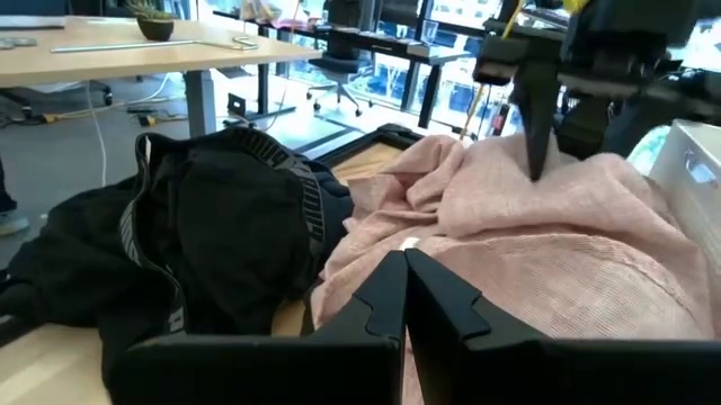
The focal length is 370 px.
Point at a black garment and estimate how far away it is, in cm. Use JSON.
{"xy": [231, 232], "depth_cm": 29.1}
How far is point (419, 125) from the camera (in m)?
2.47
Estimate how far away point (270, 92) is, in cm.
337.1
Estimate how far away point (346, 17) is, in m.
2.45
